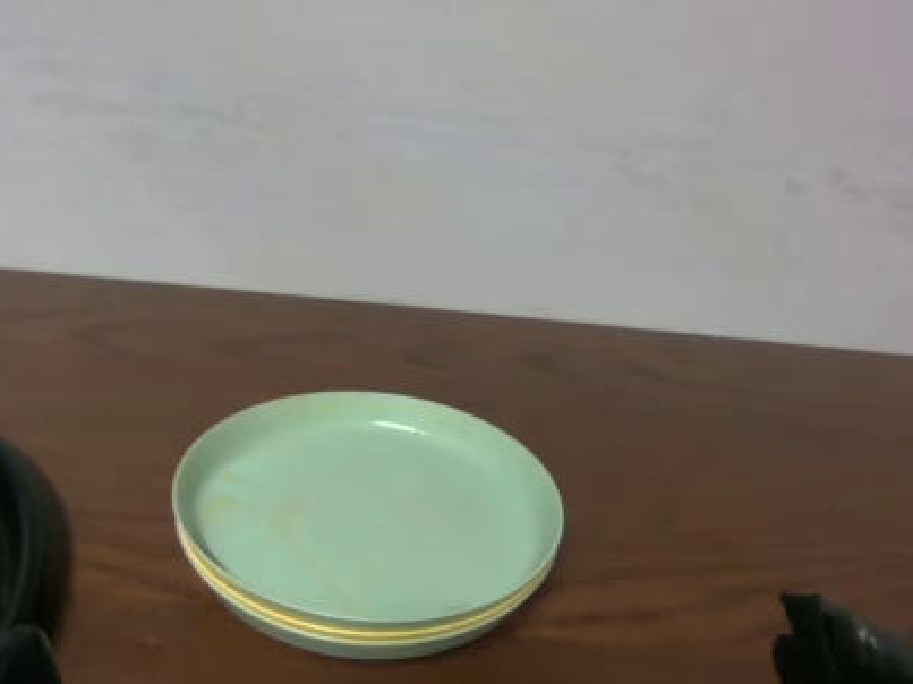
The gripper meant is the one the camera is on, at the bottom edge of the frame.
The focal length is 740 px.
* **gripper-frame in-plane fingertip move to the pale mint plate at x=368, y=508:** 17 millimetres to the left / 132 millimetres down.
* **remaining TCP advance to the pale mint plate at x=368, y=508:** 246 millimetres.
